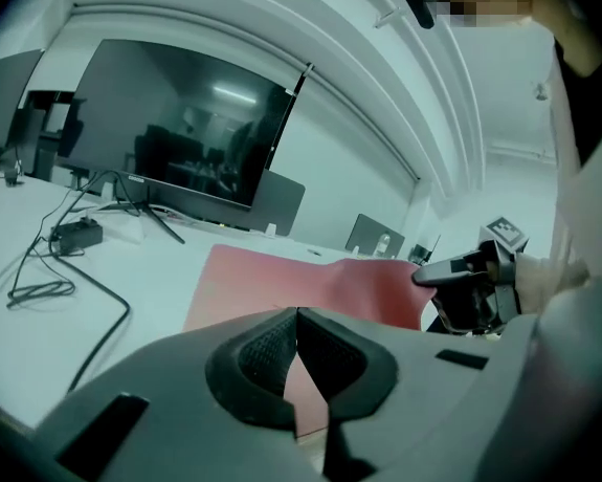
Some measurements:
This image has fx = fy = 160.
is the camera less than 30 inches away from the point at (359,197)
no
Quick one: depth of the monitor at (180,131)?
10.6 inches
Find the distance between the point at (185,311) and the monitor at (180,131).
15.4 inches
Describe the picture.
A wide-angle view past a gripper's dark fingertips shows a white table with a pink sheet, a black power adapter with cables and a large black monitor, while another gripper holds the sheet at the right.
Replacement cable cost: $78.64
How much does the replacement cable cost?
The replacement cable costs $78.64.
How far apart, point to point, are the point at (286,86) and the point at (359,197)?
38.4 inches
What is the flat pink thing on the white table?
It is a smooth pink sheet or mat, with one side lifted up.
